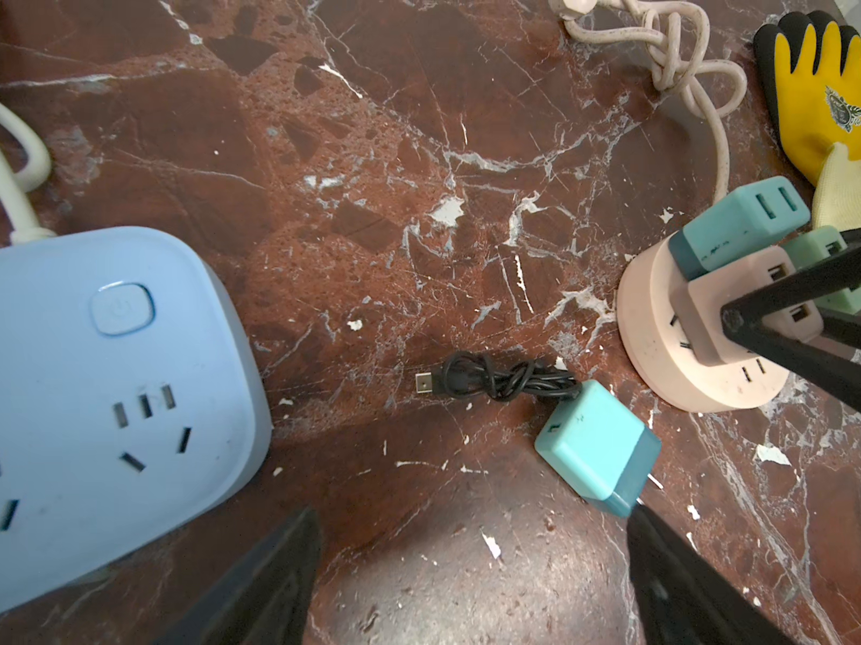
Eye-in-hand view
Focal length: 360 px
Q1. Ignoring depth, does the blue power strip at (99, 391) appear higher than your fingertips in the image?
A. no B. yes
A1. B

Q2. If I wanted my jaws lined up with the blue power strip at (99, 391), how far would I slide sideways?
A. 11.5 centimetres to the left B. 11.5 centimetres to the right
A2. A

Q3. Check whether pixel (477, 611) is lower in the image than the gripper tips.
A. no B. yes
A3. B

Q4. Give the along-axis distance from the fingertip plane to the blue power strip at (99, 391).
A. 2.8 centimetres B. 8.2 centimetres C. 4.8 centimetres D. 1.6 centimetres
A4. A

